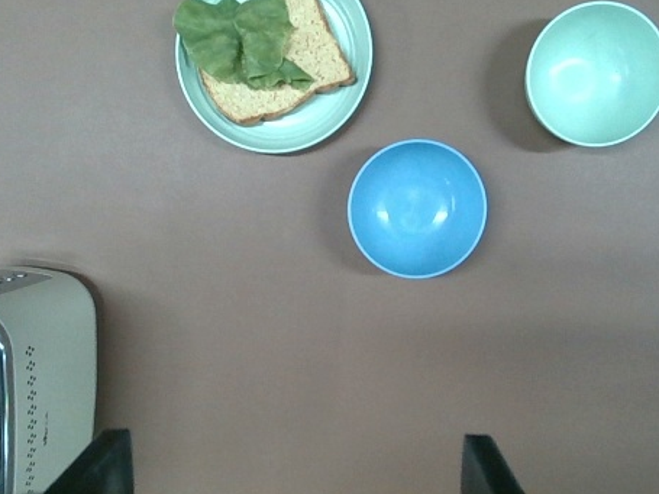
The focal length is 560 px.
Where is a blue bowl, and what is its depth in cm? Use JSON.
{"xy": [417, 199], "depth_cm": 58.9}
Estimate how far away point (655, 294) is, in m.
0.60
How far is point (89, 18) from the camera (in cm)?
59.1
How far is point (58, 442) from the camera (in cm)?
54.0
